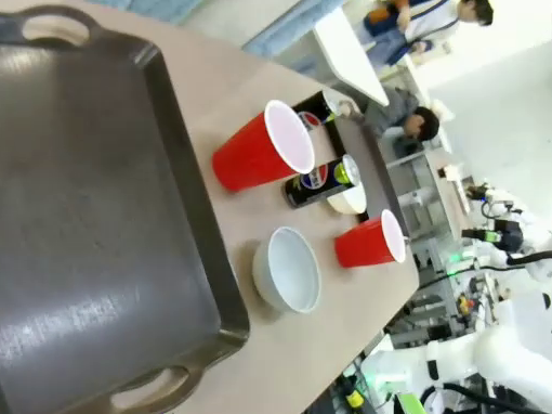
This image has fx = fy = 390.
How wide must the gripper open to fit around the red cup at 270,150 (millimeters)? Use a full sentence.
The real width of the red cup at 270,150 is roughly 79 mm.

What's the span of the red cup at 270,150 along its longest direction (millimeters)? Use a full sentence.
Based on the photo, the length of the red cup at 270,150 is estimated at 125 mm.

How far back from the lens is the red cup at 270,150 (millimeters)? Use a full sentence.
The z-distance from the camera to the red cup at 270,150 is 428 mm.

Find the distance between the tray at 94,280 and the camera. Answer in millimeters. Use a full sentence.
The camera is separated from the tray at 94,280 by 312 mm.

